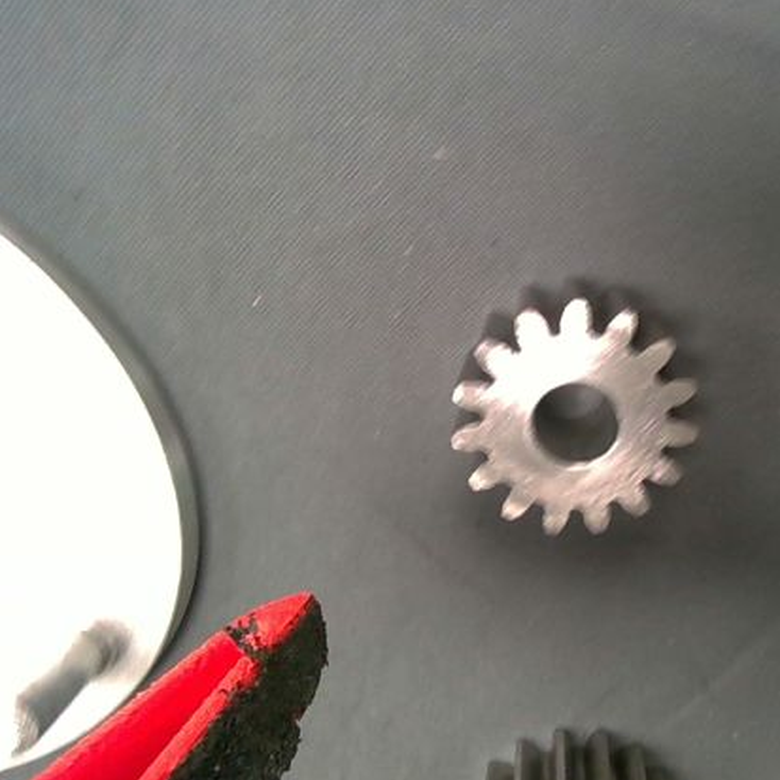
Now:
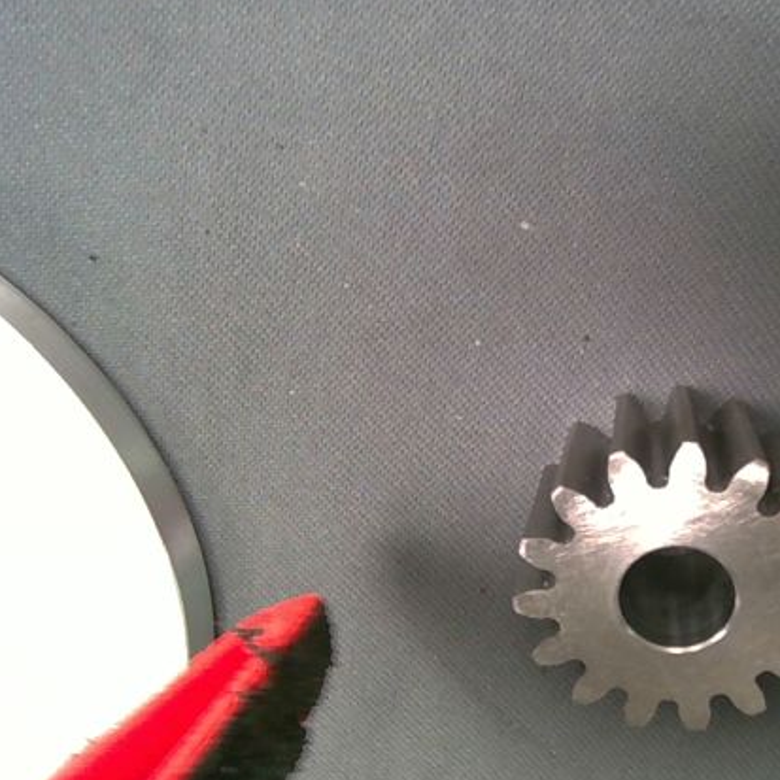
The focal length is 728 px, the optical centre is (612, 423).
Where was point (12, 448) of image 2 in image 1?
[17, 359]
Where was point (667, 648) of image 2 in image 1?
[572, 465]
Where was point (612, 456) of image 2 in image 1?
[518, 318]
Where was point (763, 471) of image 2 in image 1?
[630, 318]
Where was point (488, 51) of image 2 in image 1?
[399, 18]
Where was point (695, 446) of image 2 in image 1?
[580, 302]
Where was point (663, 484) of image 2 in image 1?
[557, 333]
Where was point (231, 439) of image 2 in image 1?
[205, 345]
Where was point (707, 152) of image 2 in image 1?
[574, 91]
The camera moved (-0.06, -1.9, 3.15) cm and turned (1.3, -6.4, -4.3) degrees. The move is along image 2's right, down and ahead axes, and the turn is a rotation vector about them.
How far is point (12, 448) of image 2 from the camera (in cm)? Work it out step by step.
Match in image 1: (17, 359)
Lens distortion: too large to triangulate
Depth by eye ≈ 10.4 cm
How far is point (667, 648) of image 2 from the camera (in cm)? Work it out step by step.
Match in image 1: (572, 465)
Lens distortion: small
Corrected for the turn = (572, 465) rotated by (-1.3, 6.4, 4.3) degrees = (650, 482)
Parallax in y = 482 - 648 = -166 px
Pixels from centre = 482 - 423 = 59 px
Depth = (focal length × move down - pixels from centre × move ahead) / parallax = (728 × (-1.9) - 59 × 3.15) / (-166) = (-1383.2 - 185.85) / (-166) = -1569.05 / (-166) = 9.5 cm
